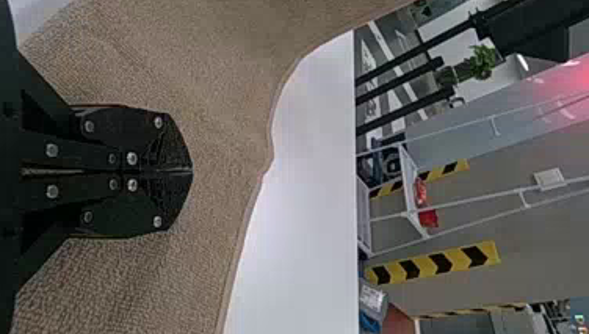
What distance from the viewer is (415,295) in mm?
2268

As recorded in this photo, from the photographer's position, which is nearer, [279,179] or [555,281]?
[279,179]

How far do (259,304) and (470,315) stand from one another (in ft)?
16.802

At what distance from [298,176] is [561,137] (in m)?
2.195

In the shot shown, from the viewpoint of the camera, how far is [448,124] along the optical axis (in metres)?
2.522

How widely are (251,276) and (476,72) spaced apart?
1052.1cm

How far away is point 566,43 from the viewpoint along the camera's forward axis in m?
1.723

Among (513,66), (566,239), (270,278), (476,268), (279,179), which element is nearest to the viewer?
(270,278)

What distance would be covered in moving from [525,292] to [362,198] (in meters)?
1.167

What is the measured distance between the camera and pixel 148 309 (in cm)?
19.0

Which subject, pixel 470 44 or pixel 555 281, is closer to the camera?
pixel 555 281

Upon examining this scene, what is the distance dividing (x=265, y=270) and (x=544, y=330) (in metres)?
8.865

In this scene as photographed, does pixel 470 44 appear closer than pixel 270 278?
No

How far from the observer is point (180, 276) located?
8.37 inches

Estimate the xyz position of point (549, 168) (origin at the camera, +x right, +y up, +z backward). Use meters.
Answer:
(1.438, -0.009, -1.857)

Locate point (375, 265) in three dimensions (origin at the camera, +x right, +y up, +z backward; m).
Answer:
(0.522, -0.638, -2.174)

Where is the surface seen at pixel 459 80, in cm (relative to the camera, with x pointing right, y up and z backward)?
(477.3, 248.9, -963.7)

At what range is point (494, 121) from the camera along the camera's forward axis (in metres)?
2.178

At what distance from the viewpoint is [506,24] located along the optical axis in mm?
1755

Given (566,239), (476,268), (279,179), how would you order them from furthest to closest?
(476,268), (566,239), (279,179)

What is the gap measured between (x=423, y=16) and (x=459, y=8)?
0.989 m

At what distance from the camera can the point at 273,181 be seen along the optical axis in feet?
1.073

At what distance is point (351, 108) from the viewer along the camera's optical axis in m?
0.570
